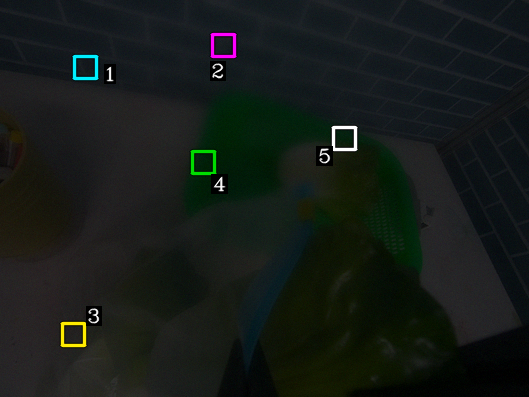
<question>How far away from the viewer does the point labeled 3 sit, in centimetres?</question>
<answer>24.4 centimetres</answer>
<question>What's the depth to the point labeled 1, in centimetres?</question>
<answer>40.7 centimetres</answer>
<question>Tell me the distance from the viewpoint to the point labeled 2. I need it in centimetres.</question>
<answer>41.6 centimetres</answer>
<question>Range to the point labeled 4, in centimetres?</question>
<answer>31.9 centimetres</answer>
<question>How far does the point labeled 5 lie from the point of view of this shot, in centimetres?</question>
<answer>44.4 centimetres</answer>
